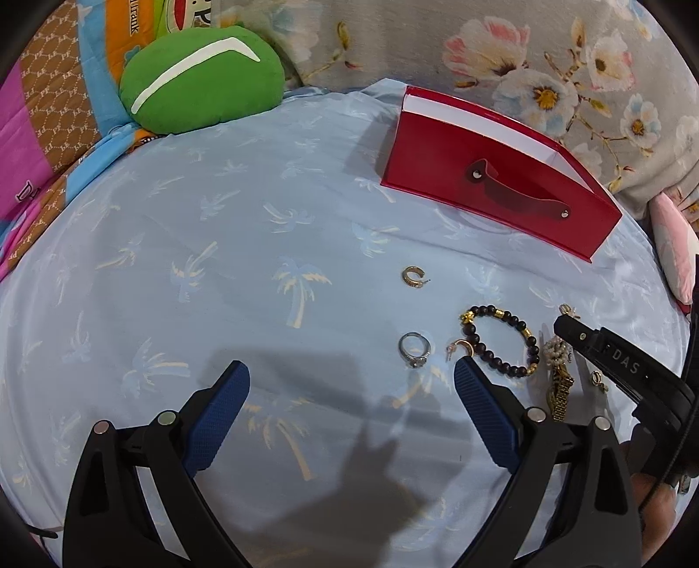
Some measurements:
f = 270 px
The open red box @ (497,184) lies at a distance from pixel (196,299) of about 10.9 in.
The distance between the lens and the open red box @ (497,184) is 8.6 in.
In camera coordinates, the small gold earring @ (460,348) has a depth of 6.6 in.
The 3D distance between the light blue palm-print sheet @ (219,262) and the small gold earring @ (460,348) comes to 7.4 in.
